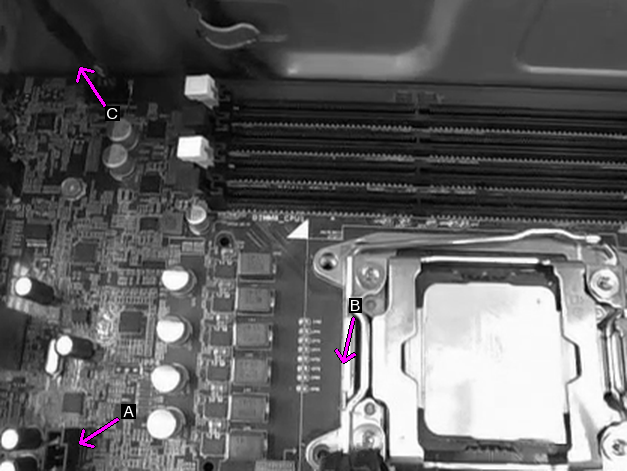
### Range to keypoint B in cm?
17.2cm

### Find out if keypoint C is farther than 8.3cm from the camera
yes

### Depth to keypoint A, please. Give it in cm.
16.8cm

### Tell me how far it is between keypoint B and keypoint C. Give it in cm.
12.8cm

